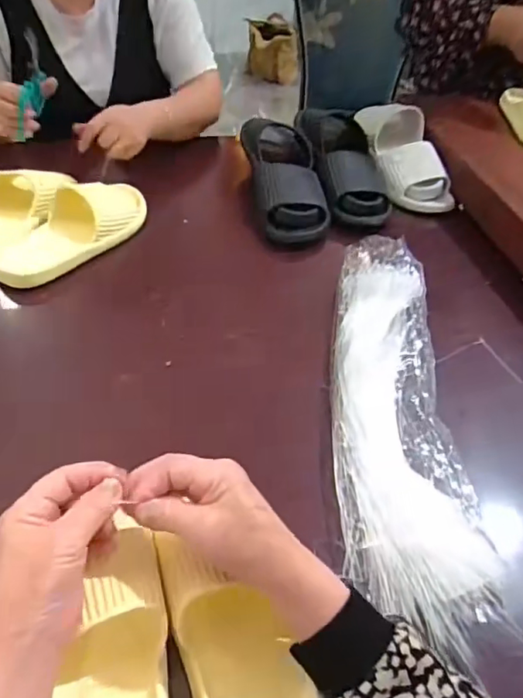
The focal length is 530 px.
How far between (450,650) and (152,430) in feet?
1.161

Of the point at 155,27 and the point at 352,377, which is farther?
the point at 155,27

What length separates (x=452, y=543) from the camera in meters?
0.477

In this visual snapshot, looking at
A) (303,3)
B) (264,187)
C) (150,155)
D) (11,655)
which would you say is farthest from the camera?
(303,3)

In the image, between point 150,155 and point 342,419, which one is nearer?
point 342,419

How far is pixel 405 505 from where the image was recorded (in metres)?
0.500

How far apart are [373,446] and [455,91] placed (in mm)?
884

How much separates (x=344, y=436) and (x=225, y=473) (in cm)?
21.0

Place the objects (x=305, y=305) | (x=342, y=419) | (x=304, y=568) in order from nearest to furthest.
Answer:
(x=304, y=568), (x=342, y=419), (x=305, y=305)

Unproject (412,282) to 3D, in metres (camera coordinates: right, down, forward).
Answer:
(0.198, -0.088, 0.697)

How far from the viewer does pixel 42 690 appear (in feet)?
1.011

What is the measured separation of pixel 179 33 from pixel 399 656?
1.048m

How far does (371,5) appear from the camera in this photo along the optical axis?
1.546 m

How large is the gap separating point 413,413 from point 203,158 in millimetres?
684

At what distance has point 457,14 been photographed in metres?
1.018

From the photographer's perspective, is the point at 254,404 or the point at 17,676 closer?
the point at 17,676

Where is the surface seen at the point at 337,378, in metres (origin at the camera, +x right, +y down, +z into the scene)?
(0.086, 0.033, 0.602)

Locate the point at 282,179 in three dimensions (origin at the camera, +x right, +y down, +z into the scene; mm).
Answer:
(32, -268, 844)

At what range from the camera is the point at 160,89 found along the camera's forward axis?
1.020m

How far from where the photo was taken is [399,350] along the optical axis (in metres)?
0.622

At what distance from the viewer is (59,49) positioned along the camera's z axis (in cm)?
94.1

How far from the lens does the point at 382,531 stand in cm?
48.1

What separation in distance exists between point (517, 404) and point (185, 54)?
2.800 ft
